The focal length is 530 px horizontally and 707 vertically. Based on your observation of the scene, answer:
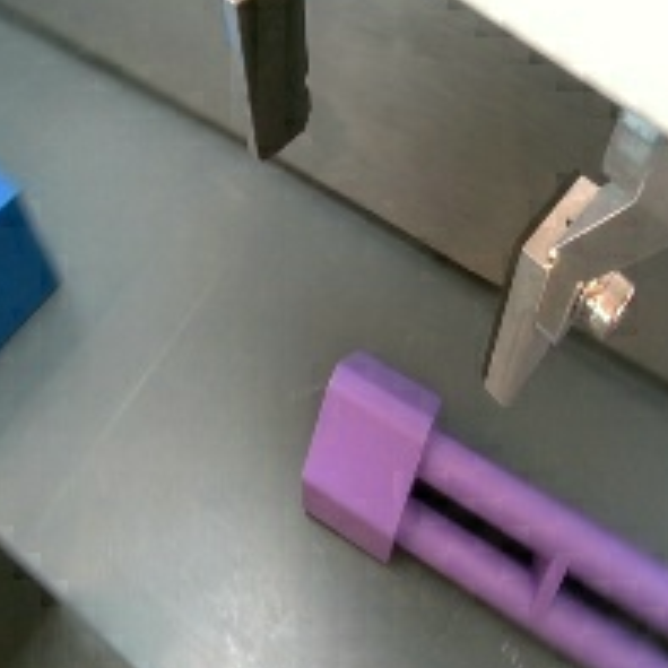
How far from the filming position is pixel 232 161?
34.0 centimetres

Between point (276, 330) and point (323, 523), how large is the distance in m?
0.084

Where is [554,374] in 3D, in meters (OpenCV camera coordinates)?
(0.112, 0.016, 0.263)

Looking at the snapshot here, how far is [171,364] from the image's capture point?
0.270m

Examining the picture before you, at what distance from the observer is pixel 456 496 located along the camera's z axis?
0.197 m

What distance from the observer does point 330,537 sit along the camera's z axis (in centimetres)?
22.8

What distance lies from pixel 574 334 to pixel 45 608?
10.20 inches

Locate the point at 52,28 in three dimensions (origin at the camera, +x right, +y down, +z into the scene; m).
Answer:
(-0.210, -0.172, 0.402)

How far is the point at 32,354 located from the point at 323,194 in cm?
17.2

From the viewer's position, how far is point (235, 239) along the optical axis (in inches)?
12.17

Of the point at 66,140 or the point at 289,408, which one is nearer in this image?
the point at 289,408

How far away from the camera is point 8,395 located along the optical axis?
263mm

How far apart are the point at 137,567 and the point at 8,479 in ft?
0.235

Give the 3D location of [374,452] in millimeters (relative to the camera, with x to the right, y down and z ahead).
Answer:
(16, 34, 200)

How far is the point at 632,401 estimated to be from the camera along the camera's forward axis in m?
0.255

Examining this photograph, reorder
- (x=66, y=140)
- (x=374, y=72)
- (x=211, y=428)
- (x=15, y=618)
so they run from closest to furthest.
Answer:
1. (x=15, y=618)
2. (x=211, y=428)
3. (x=374, y=72)
4. (x=66, y=140)

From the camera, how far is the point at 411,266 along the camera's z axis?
29.8 centimetres

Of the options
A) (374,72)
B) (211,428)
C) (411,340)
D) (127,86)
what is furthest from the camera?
(127,86)

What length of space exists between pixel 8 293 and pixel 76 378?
0.047 metres

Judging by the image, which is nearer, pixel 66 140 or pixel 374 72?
pixel 374 72

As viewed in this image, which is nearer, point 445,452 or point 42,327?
point 445,452

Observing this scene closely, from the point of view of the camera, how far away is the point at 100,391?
26.4 centimetres

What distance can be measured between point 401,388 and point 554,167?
0.125 meters
